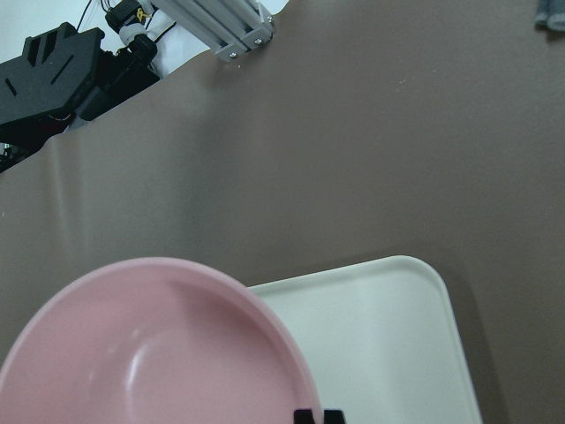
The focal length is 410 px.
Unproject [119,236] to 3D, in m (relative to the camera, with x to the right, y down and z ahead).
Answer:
(-0.205, 0.032, 0.510)

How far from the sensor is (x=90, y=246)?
0.536 meters

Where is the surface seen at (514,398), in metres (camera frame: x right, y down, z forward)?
(0.161, 0.132, 0.284)

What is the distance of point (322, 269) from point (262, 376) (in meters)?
0.189

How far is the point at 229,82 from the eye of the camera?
45.8cm

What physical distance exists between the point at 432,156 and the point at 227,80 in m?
0.245

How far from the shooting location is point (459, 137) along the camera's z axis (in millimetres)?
330

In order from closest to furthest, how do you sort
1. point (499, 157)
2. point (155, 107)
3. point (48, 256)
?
point (499, 157)
point (155, 107)
point (48, 256)

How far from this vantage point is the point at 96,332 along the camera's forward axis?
7.75 inches

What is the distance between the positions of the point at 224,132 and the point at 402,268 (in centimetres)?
24.1

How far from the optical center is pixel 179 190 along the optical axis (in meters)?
0.472

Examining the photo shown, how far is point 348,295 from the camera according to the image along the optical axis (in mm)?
354

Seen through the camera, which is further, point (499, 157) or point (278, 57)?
point (278, 57)

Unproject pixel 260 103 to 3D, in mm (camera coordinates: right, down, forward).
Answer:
(-24, -113, 433)

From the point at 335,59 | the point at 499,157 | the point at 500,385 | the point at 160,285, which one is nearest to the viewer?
the point at 160,285

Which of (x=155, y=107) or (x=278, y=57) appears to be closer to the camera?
(x=278, y=57)

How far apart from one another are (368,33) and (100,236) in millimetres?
402

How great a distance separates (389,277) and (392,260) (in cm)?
1.6

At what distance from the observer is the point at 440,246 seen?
0.324 meters

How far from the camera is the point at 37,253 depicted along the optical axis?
0.591m

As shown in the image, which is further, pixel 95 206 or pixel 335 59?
pixel 95 206

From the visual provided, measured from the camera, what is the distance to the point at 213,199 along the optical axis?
446 mm

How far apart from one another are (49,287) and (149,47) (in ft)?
1.239
